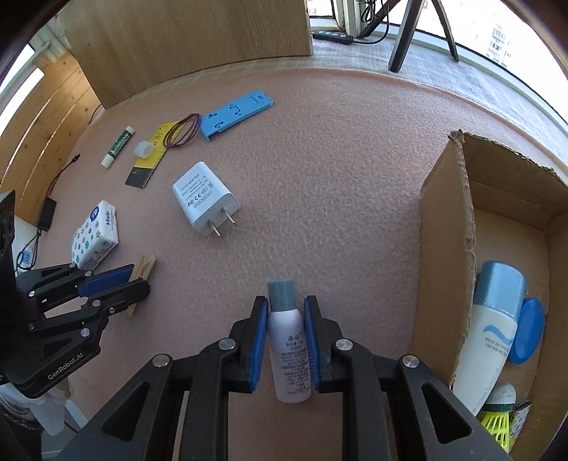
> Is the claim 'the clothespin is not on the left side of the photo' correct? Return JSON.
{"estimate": "no"}
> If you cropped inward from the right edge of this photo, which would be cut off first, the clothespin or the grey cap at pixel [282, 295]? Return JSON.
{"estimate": "the grey cap"}
